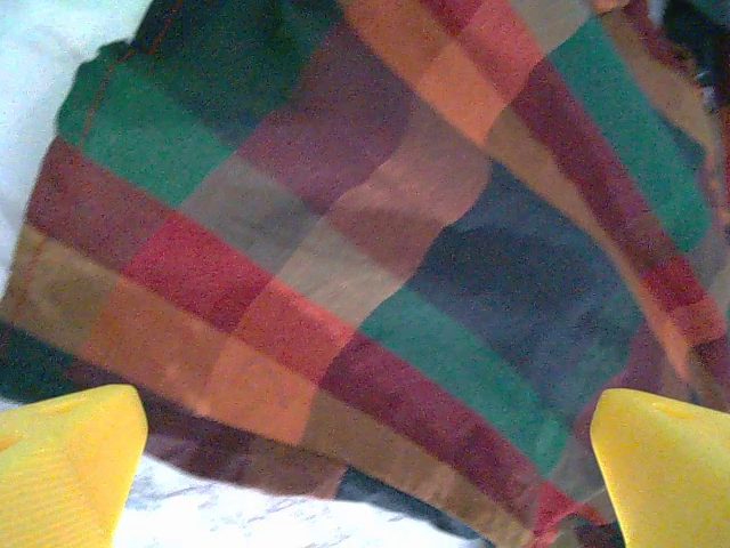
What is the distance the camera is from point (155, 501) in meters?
0.20

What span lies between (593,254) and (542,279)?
0.05 meters

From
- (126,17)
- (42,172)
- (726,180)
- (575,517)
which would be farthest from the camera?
(726,180)

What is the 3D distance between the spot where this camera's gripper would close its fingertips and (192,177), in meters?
0.12

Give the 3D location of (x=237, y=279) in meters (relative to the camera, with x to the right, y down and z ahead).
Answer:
(-0.056, 0.003, 0.199)

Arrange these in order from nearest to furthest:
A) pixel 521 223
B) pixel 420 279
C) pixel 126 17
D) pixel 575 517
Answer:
1. pixel 126 17
2. pixel 420 279
3. pixel 521 223
4. pixel 575 517

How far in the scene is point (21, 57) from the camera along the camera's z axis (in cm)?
16.2

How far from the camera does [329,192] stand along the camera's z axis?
0.647 feet

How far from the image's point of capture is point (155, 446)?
0.19 metres

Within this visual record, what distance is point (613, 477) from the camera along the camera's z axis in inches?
3.49

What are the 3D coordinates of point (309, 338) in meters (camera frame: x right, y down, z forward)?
(-0.026, 0.032, 0.217)

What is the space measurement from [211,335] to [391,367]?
0.09 meters

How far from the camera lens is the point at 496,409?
262mm

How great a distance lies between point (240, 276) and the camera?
199mm

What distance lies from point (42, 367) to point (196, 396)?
0.192 feet

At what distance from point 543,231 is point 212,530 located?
237 mm

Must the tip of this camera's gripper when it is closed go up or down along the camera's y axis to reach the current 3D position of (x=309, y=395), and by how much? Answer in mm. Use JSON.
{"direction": "down", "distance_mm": 31}

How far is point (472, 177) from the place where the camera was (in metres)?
0.24

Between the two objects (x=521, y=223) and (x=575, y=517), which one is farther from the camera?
(x=575, y=517)

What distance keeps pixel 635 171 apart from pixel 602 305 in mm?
93

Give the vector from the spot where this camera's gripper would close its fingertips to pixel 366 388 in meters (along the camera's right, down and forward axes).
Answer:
(0.001, 0.031, 0.136)

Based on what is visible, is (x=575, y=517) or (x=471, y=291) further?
(x=575, y=517)

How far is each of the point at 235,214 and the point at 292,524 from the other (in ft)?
0.53

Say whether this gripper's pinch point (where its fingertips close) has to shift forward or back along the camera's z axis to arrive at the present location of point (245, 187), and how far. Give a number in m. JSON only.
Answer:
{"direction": "forward", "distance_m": 0.086}

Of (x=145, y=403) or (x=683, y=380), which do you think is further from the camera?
(x=683, y=380)

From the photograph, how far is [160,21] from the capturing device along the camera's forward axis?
0.18m

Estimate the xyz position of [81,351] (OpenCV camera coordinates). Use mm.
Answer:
(-110, 31, 173)
